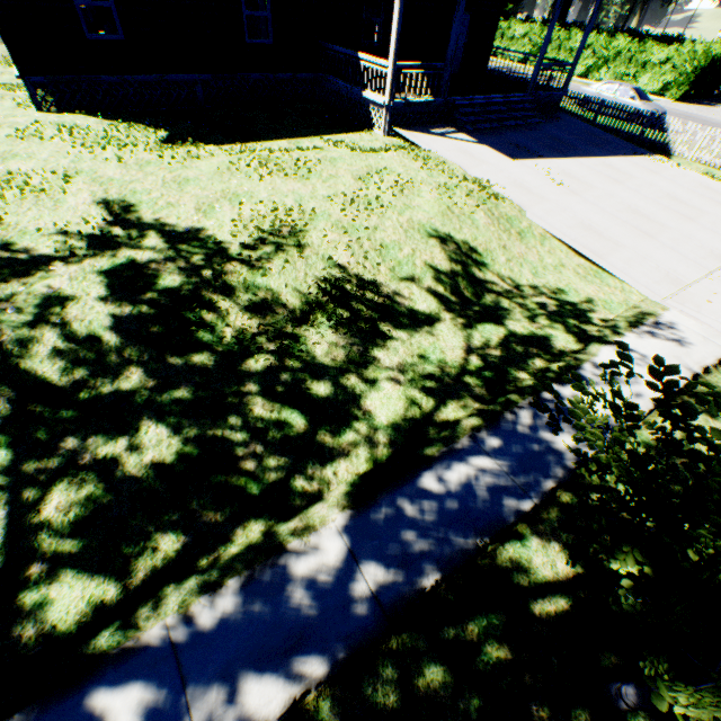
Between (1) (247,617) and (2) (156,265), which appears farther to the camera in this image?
(2) (156,265)

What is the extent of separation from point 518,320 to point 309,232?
4.61 m

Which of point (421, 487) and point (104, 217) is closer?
point (421, 487)

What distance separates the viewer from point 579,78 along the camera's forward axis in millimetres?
31641

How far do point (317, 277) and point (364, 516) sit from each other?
4.42 meters

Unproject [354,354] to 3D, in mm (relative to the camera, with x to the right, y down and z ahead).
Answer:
(-104, -104, 6031)

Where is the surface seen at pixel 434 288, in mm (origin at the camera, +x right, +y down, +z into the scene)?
(1485, -1439, 7254)

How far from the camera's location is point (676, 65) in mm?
26281

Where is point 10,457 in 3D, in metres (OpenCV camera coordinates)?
(-4.18, 1.16, 4.31)

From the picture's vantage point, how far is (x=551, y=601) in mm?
3727

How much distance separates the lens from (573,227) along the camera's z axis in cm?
973

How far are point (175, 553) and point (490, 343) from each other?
5.68m

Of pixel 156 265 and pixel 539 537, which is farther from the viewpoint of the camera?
pixel 156 265

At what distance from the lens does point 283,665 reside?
3223 mm

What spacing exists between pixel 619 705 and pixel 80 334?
7556mm

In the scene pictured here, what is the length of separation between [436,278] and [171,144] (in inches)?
345

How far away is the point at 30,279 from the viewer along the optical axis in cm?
587

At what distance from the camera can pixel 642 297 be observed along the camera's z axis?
8.05 meters

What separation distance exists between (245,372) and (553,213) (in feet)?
31.3

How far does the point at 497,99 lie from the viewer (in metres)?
14.5

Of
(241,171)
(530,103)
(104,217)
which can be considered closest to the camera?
(104,217)

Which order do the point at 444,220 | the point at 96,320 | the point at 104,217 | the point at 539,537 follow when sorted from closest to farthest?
1. the point at 539,537
2. the point at 96,320
3. the point at 104,217
4. the point at 444,220

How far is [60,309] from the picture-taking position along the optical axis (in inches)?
218
